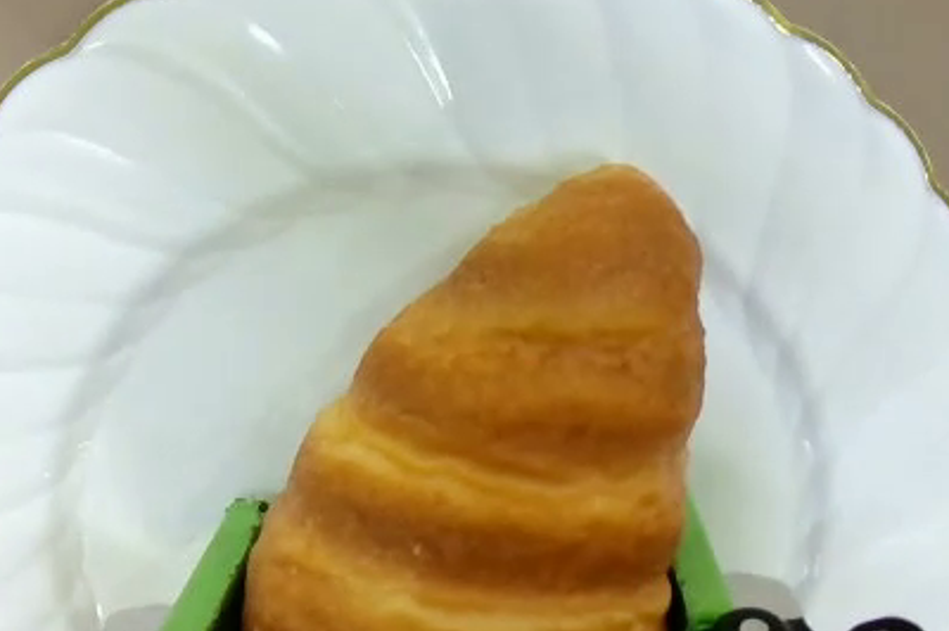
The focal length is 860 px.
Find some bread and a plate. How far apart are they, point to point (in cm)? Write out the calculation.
Bread: at (492, 461), depth ≈ 11.0 cm
Plate: at (247, 174), depth ≈ 13.2 cm
Offset in the image plane ≈ 5.5 cm
Depth offset = 13.2 − 11.0 = 2.2 cm
Total distance = √(offset in the image plane² + depth offset²) = √(5.5² + 2.2²) = 5.9 cm
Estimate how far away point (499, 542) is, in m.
0.11
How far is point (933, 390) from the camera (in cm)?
13.7
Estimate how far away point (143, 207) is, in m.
0.13
